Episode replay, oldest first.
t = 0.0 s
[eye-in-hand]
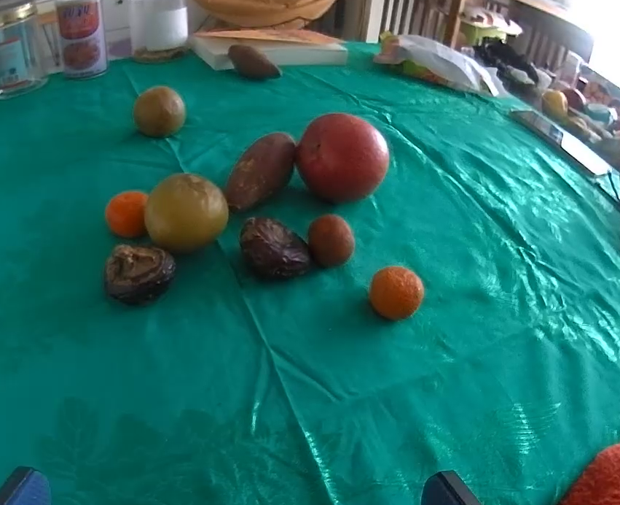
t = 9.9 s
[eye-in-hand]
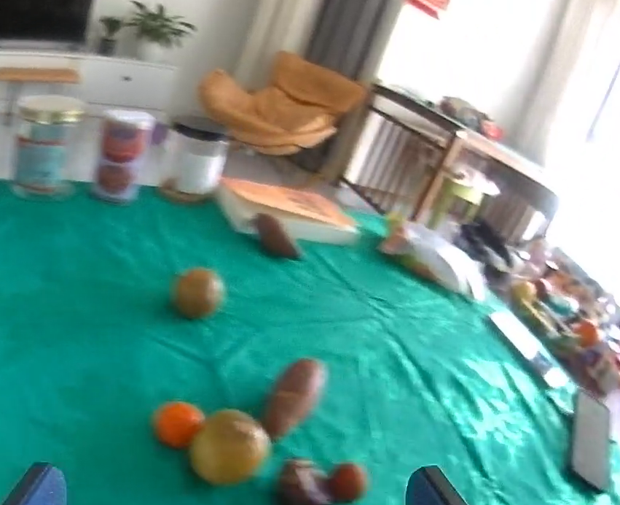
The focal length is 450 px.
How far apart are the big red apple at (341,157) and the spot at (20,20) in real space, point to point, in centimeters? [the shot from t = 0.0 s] 47.6
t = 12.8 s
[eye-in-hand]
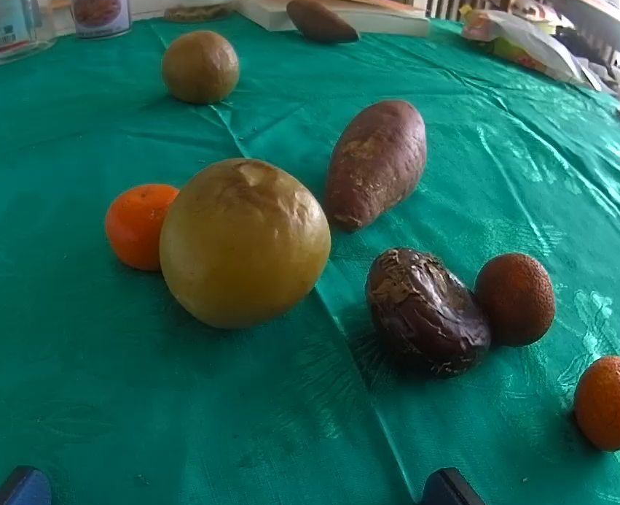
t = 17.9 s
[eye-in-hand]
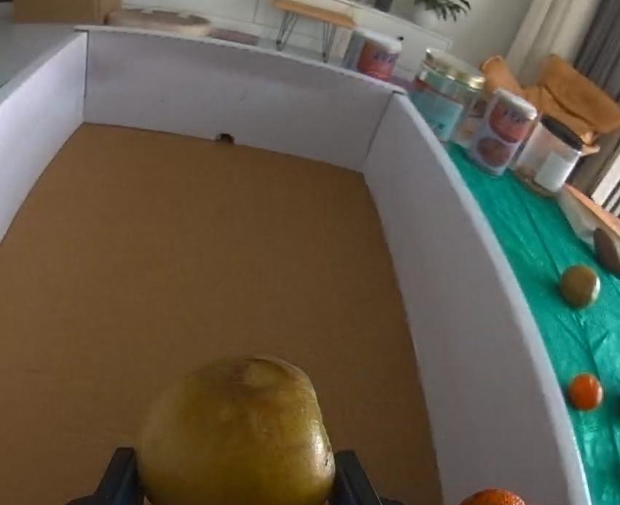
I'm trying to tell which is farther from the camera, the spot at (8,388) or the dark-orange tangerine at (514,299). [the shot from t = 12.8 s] dark-orange tangerine at (514,299)
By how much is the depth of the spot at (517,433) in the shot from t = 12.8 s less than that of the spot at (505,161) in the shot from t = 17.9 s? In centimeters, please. 48.1
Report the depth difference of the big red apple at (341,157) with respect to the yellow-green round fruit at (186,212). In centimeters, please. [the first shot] 5.6
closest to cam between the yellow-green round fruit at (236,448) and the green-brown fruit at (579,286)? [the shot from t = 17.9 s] yellow-green round fruit
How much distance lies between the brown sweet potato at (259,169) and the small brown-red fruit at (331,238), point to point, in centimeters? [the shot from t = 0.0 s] 8.0
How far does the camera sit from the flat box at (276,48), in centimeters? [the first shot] 59.1
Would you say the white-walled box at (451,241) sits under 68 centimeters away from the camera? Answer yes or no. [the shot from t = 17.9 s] yes
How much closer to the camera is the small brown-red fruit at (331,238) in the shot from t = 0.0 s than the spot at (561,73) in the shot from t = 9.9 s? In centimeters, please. 268.1
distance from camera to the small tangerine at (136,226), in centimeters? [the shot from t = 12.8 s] 14.6
